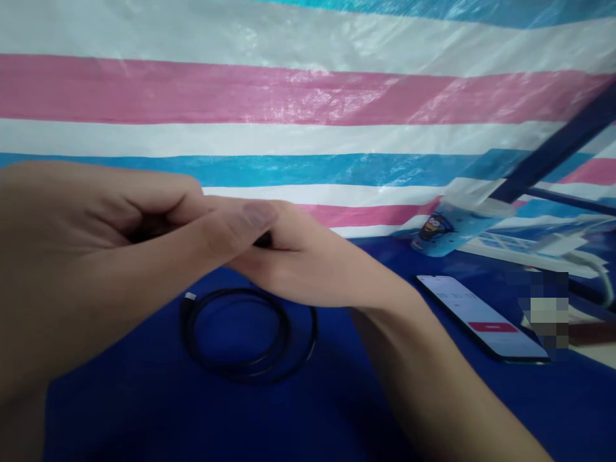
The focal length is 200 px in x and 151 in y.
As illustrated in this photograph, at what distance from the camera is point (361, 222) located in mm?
532

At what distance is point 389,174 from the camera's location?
44.2cm

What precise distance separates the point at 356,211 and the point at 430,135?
0.648 ft

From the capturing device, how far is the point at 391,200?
488 millimetres

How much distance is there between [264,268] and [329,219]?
41.6 cm

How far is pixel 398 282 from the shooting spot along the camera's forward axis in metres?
0.127

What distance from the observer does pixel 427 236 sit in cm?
51.9

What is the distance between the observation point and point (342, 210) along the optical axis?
0.483 metres

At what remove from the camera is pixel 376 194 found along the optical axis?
0.461 meters

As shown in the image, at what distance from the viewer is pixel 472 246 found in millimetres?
577

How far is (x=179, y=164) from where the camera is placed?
27.8 centimetres

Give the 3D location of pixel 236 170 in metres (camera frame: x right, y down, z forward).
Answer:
(-0.121, -0.141, 0.329)

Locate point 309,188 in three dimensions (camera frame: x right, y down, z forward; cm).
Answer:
(-0.1, -11.6, 43.7)

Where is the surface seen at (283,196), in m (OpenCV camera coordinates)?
(-0.053, -0.097, 0.435)

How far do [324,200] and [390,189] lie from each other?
4.78 inches

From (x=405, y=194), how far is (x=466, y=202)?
9.2 cm
